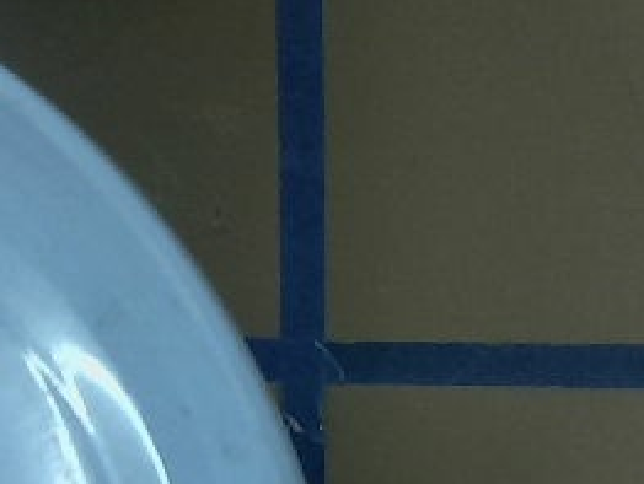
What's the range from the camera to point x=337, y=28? 9.6 inches
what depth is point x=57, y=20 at 9.7 inches
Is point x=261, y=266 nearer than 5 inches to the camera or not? no
